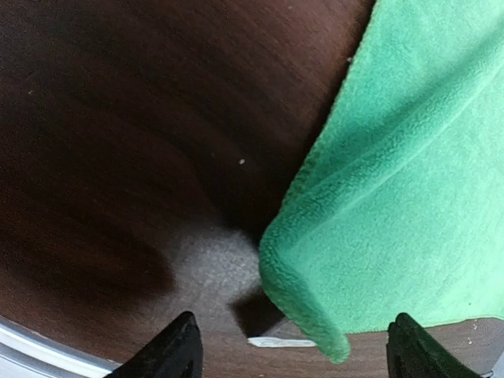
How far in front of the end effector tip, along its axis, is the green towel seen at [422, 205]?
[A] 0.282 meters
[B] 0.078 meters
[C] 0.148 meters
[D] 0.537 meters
B

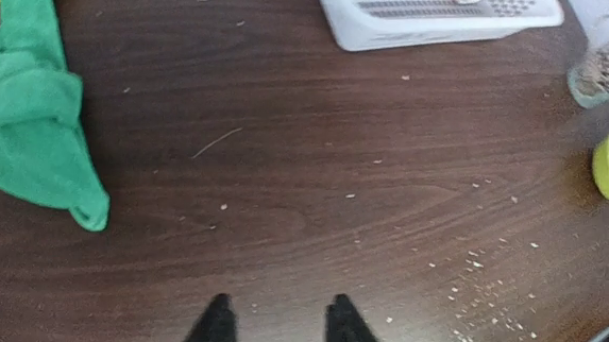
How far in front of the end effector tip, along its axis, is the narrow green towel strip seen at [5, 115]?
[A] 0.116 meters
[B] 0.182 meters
B

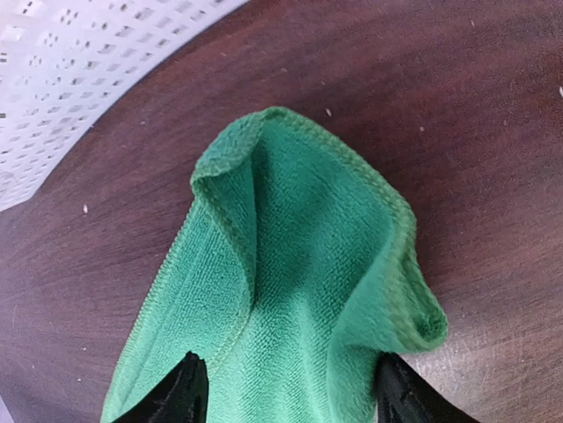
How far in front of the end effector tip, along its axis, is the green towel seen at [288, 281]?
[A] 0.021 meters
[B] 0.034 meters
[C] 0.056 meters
B

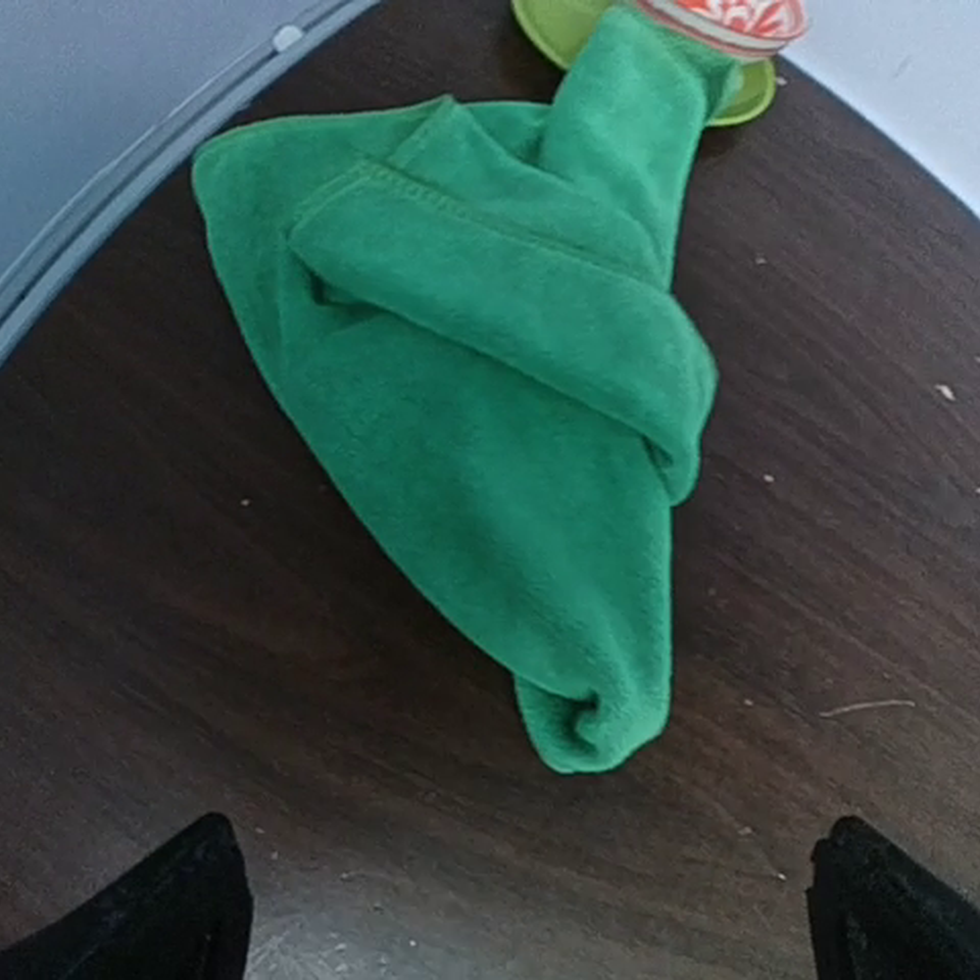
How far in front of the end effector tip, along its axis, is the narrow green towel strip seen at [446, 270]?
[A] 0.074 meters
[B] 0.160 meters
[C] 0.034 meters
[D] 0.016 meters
B

